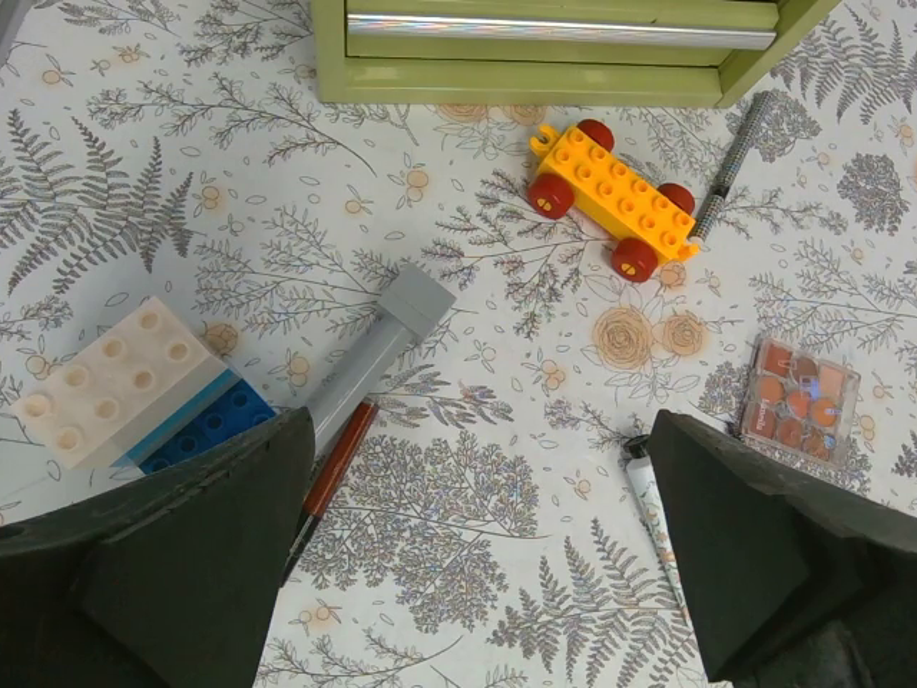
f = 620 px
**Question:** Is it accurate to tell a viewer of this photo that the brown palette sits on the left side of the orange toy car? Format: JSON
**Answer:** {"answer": "no"}

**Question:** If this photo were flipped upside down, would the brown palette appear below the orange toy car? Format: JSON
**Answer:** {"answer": "no"}

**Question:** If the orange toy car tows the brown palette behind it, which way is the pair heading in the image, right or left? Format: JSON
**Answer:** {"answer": "left"}

